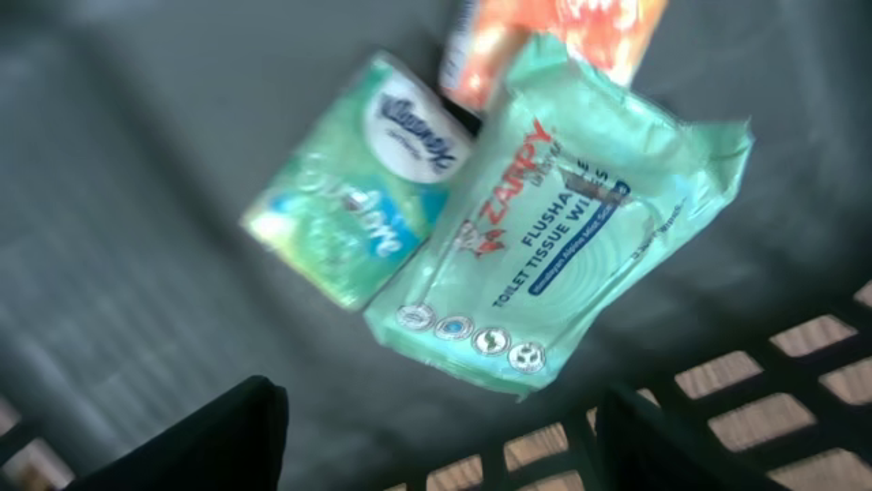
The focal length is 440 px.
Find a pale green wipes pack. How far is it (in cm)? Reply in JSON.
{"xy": [559, 233], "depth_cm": 13.9}
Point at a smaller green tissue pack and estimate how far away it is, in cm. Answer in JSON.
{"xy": [363, 184], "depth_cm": 14.4}
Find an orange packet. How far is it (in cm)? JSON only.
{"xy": [604, 30], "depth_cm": 13.2}
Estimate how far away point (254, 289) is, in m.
0.189
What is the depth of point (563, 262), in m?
0.144
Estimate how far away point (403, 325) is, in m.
0.164
